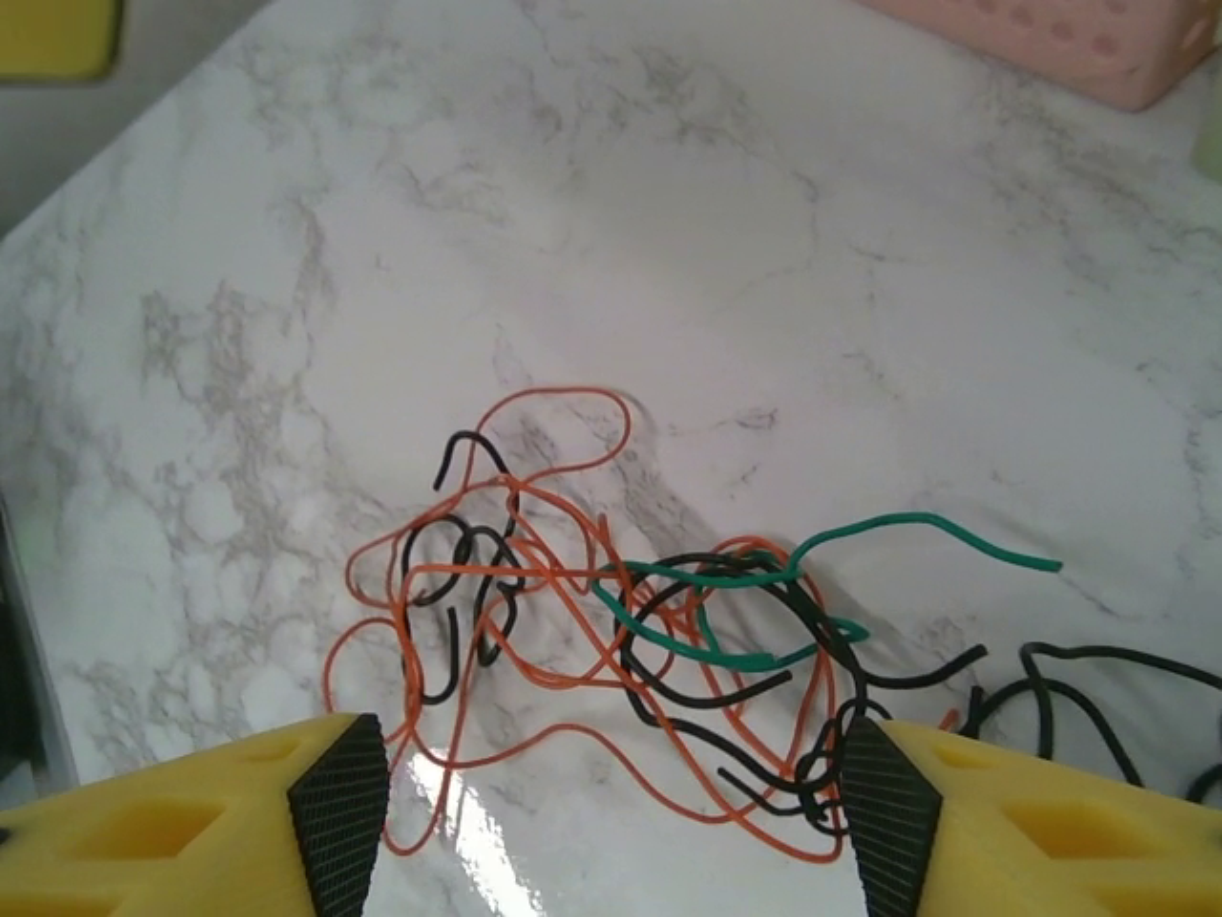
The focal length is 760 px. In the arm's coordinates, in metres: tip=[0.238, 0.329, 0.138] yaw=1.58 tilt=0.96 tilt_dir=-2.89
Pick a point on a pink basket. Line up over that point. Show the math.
Pink basket: pixel (1121, 52)
Spot straight below the gripper: (771, 802)
Offset right in the picture ≈ 0.130 m
Offset up in the picture ≈ 0.204 m
Picture right, in the arm's axes = (cos(yaw), sin(yaw)) = (cos(1.58), sin(1.58)) = (-0.009, 1.000)
Picture up, in the arm's axes = (-sin(yaw), cos(yaw)) = (-1.000, -0.009)
Move = offset right * picture right + offset up * picture up = 0.130 * (-0.009, 1.000) + 0.204 * (-1.000, -0.009) = (-0.205, 0.128) m
Goal = tip + move = (0.238, 0.329) + (-0.205, 0.128) = (0.033, 0.457) m
Distance to move = sqrt((-0.205)^2 + 0.128^2) = 0.242 m
Lined up before moving (within 0.02 m)? 0.242 >= 0.02, so no
